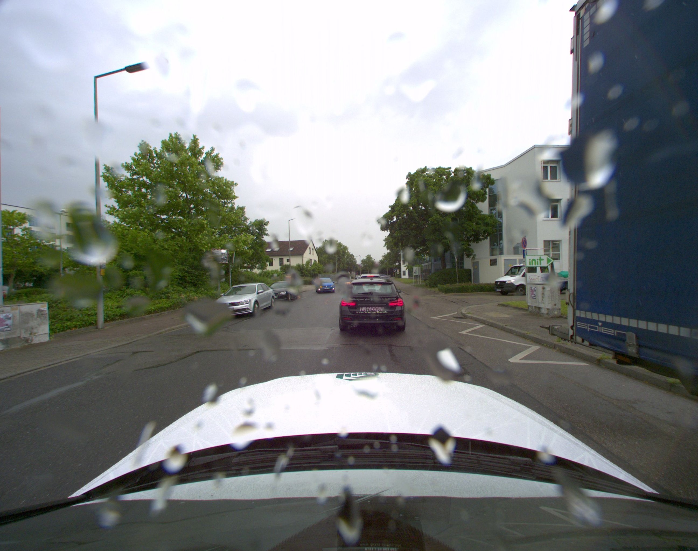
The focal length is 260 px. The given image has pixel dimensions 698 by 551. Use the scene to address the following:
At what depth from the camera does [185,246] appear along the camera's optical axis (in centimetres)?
1754

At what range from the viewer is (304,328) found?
25.2 ft

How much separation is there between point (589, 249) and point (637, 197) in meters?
0.46

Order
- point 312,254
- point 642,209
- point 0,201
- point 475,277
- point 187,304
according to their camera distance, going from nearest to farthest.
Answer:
point 642,209
point 0,201
point 187,304
point 475,277
point 312,254

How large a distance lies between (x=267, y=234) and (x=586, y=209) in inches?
1133

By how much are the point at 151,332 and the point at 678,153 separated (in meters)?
11.1

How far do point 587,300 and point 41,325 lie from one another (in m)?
11.2

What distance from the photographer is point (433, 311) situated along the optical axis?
11341 millimetres

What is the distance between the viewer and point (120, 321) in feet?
31.0

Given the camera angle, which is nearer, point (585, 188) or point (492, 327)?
point (585, 188)

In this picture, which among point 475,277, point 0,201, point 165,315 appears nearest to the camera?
point 0,201

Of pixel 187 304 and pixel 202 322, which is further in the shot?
pixel 187 304

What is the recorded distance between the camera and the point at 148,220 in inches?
638

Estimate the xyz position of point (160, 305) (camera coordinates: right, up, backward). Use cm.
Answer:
(-863, -139, -1168)

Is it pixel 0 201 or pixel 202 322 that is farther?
pixel 202 322

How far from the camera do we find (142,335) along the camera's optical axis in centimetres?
810

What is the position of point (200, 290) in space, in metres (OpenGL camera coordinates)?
(-9.64, -1.03, -16.41)

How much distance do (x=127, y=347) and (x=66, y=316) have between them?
428 cm

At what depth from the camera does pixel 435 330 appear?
7066 mm

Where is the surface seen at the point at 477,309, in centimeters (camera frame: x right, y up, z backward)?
(544, -153, -1149)

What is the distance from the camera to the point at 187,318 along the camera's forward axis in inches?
417

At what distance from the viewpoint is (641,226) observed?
169 cm

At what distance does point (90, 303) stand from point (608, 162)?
1403cm
